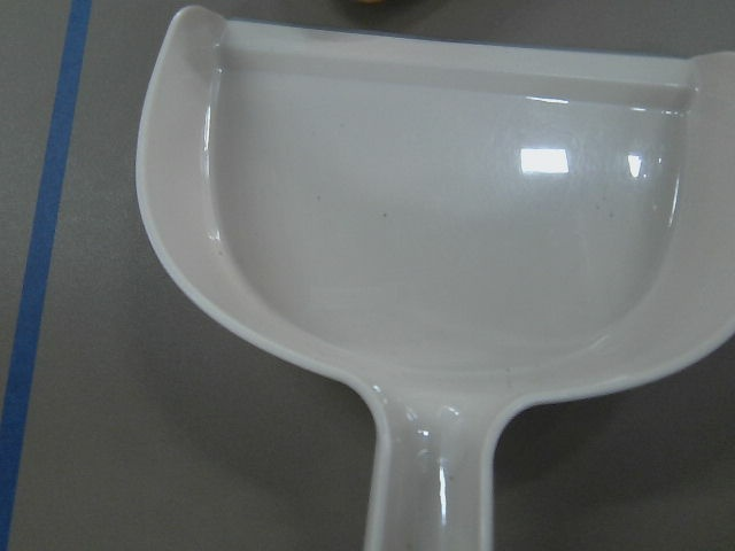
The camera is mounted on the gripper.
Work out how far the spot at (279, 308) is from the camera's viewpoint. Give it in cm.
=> 21.4 cm
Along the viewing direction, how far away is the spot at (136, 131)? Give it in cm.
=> 24.0 cm
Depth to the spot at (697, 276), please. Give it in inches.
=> 7.8 in
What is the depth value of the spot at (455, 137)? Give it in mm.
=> 234 mm
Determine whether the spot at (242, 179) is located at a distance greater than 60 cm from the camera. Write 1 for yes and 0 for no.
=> 0
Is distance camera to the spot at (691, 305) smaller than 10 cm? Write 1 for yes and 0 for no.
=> 0
